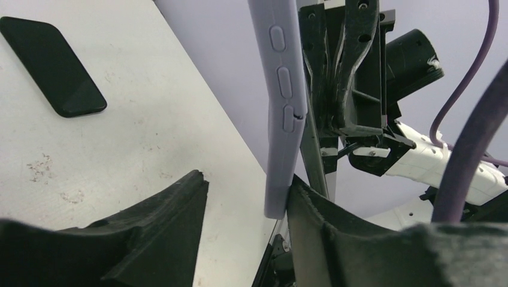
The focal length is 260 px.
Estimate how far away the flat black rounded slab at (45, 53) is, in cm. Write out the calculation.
Physical size ≈ 15.5 cm
Edges: (21, 19), (87, 114)
Apparent size = sqrt((87 - 21)^2 + (114 - 19)^2) = 116 px
Depth = focal length * physical size / apparent size = 260 * 15.5 / 116 = 34.7 cm
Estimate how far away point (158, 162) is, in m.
0.449
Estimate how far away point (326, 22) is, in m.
0.201
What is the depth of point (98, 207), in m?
0.327
